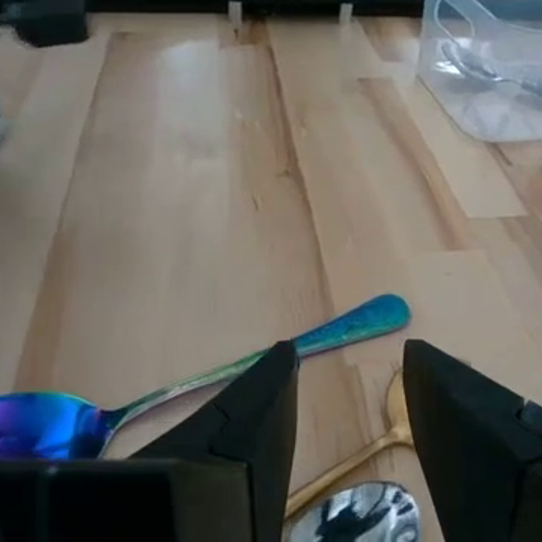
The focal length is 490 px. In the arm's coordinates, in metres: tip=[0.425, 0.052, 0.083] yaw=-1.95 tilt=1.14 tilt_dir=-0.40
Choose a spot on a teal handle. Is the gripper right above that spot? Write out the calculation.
Teal handle: pixel (330, 331)
Spot straight below the gripper: (326, 498)
Offset right in the picture ≈ 0.004 m
Offset up in the picture ≈ 0.077 m
Picture right, in the arm's axes = (cos(yaw), sin(yaw)) = (cos(-1.95), sin(-1.95)) = (-0.370, -0.929)
Picture up, in the arm's axes = (-sin(yaw), cos(yaw)) = (0.929, -0.370)
Move = offset right × picture right + offset up × picture up = 0.004 × (-0.370, -0.929) + 0.077 × (0.929, -0.370) = (0.070, -0.032) m
New position = tip + move = (0.425, 0.052) + (0.070, -0.032) = (0.495, 0.020) m
Length of the move = √(0.070² + (-0.032)²) = 0.077 m
Lined up (within 0.02 m)? 0.077 ≥ 0.02, so no
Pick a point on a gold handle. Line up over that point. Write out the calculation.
Gold handle: pixel (353, 458)
Spot straight below the gripper: (326, 498)
Offset right in the picture ≈ 0.012 m
Offset up in the picture ≈ 0.020 m
Picture right, in the arm's axes = (cos(yaw), sin(yaw)) = (cos(-1.95), sin(-1.95)) = (-0.370, -0.929)
Picture up, in the arm's axes = (-sin(yaw), cos(yaw)) = (0.929, -0.370)
Move = offset right × picture right + offset up × picture up = 0.012 × (-0.370, -0.929) + 0.020 × (0.929, -0.370) = (0.014, -0.019) m
New position = tip + move = (0.425, 0.052) + (0.014, -0.019) = (0.439, 0.033) m
Length of the move = √(0.014² + (-0.019)²) = 0.024 m
Already lined up (within 0.02 m)? 0.024 ≥ 0.02, so no
